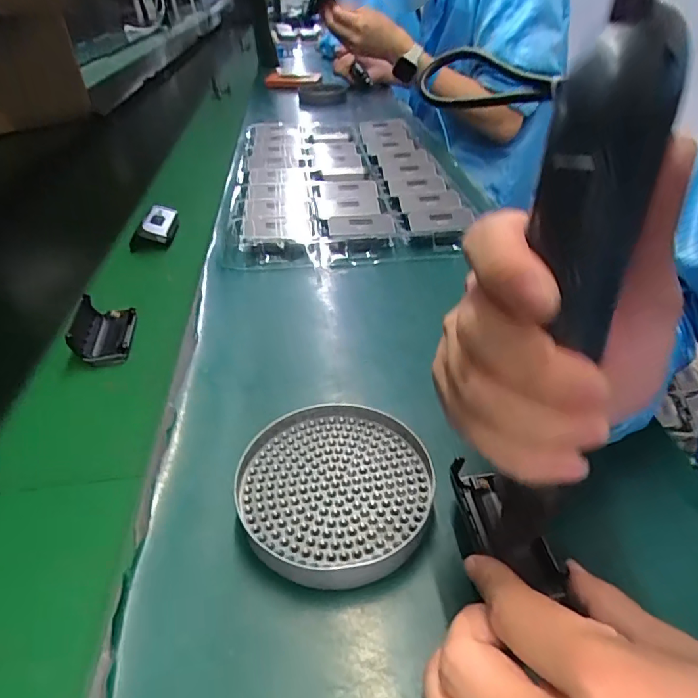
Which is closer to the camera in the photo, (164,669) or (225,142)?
(164,669)

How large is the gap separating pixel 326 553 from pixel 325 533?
12 mm

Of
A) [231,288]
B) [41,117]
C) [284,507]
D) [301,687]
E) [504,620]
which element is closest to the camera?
[504,620]

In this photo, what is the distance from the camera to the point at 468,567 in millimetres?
232

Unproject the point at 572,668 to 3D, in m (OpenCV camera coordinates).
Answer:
(0.072, 0.103, 0.158)

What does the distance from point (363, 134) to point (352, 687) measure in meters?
0.793

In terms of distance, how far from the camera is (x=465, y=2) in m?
0.849

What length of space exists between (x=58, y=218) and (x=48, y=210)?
3.1 centimetres

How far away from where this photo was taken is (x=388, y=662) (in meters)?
0.226

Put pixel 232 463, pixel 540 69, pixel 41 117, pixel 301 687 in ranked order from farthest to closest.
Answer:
pixel 41 117 → pixel 540 69 → pixel 232 463 → pixel 301 687

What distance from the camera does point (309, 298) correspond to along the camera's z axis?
1.573 ft

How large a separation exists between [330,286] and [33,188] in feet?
3.561

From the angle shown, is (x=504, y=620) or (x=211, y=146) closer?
(x=504, y=620)

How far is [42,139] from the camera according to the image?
3.587 feet

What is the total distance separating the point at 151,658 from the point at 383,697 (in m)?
0.107

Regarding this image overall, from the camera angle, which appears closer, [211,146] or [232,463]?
[232,463]

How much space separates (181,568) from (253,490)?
0.180 feet

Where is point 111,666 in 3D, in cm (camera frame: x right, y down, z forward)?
(-10.8, 14.4, 22.1)

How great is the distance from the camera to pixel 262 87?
120.6cm

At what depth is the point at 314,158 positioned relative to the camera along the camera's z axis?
28.93 inches

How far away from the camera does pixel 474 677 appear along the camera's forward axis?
17.8 cm

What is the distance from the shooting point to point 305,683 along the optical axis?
0.220m

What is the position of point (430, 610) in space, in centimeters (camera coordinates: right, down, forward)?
(4.1, 13.2, 24.7)
